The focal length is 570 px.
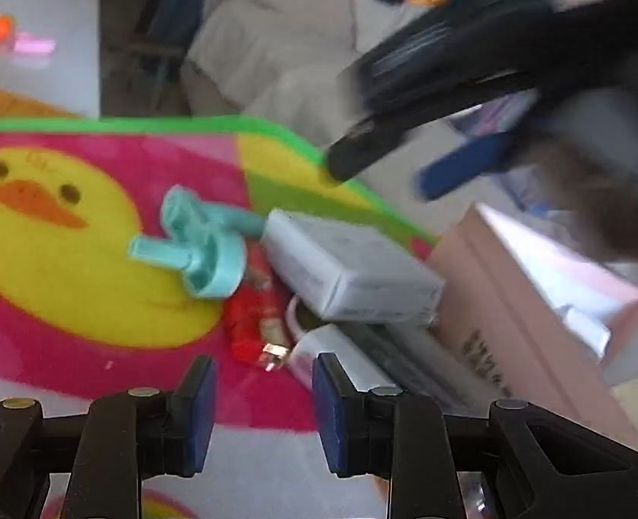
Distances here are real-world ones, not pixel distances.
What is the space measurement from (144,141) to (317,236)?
122 millimetres

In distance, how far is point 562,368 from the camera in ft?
0.71

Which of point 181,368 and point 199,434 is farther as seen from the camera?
point 181,368

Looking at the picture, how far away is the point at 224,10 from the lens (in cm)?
168.7

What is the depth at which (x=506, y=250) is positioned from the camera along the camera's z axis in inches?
10.82

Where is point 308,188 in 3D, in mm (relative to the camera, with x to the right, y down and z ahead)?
(-7, -47, 380)

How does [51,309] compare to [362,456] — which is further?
[51,309]

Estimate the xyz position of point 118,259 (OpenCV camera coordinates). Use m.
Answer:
(-0.080, 0.000, 0.221)

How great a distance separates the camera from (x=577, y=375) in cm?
20.9

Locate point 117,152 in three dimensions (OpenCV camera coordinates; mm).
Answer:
(-107, -57, 286)

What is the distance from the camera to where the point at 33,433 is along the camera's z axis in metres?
0.08

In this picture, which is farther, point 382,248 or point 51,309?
point 382,248

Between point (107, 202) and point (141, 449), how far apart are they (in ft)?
0.59

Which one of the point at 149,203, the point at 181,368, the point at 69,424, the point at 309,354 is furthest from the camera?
the point at 149,203

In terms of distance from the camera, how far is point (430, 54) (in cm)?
17.4

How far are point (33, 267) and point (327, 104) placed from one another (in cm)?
94.6

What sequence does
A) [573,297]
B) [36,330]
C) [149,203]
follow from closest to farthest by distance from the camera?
[36,330], [149,203], [573,297]

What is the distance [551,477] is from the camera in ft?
0.23

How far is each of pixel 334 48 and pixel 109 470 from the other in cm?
171.4

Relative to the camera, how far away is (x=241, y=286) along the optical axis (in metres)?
0.23

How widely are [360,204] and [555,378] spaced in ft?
0.70

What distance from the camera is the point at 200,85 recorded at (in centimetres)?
163.7

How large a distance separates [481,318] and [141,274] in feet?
0.53
